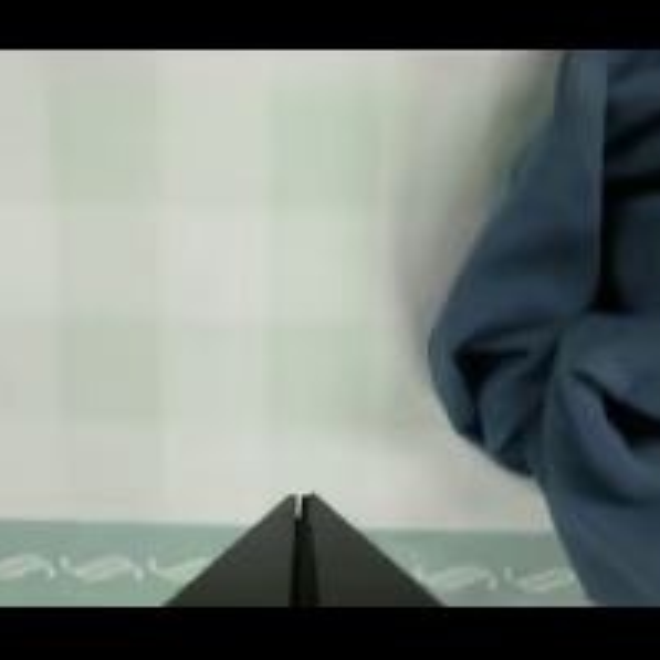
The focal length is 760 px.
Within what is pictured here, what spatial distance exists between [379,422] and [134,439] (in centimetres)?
9.9

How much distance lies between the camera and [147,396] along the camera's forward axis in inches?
11.79

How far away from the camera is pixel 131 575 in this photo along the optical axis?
308mm

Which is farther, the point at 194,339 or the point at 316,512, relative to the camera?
the point at 194,339

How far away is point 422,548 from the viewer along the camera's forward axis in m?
0.311

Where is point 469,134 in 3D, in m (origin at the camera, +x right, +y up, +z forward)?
(0.051, 0.071, 0.284)

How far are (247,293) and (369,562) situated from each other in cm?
16.4

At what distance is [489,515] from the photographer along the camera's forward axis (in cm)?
31.2

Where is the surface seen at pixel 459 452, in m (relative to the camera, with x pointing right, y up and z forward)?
(0.052, -0.050, 0.307)

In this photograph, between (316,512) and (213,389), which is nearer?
(316,512)

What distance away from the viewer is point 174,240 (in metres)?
0.292

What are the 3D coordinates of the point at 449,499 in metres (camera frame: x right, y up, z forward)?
(0.049, -0.069, 0.310)

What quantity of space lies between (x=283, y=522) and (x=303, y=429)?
13.2cm

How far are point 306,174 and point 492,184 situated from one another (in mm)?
69

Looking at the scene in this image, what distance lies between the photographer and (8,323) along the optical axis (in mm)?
293

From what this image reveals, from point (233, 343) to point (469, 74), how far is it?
0.431 feet

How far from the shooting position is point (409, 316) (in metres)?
0.300

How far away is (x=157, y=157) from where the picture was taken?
0.286m

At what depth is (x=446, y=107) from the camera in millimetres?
282

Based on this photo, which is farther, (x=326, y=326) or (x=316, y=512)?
(x=326, y=326)

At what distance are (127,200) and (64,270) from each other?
37mm
